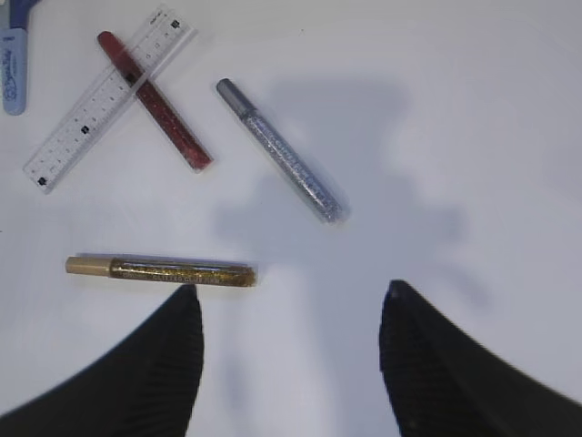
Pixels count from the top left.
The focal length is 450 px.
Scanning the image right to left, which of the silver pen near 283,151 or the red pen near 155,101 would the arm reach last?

The red pen.

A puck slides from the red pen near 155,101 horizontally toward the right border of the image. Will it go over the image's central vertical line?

Yes.

